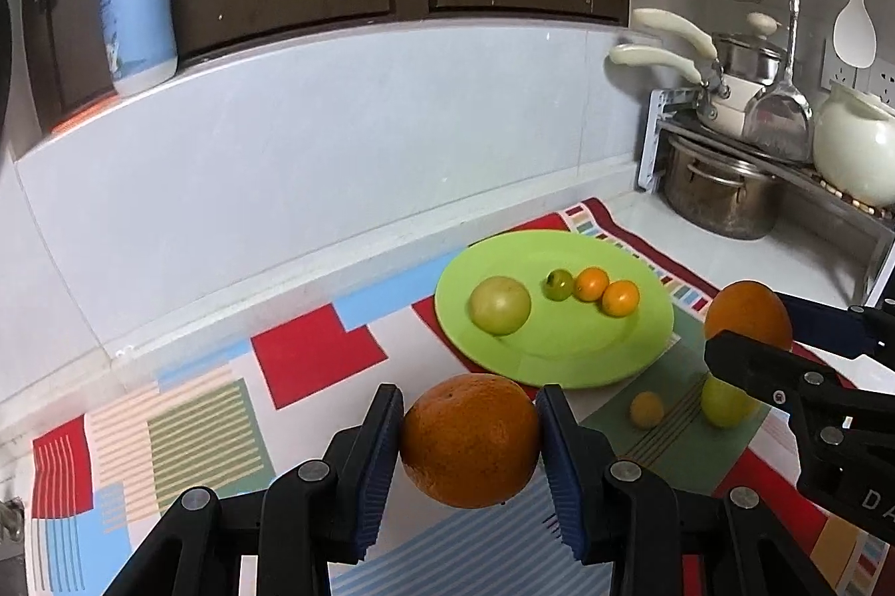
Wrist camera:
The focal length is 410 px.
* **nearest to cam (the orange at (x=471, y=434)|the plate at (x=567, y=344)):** the orange
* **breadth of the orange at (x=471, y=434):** 0.037 m
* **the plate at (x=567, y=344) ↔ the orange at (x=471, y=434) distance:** 0.257 m
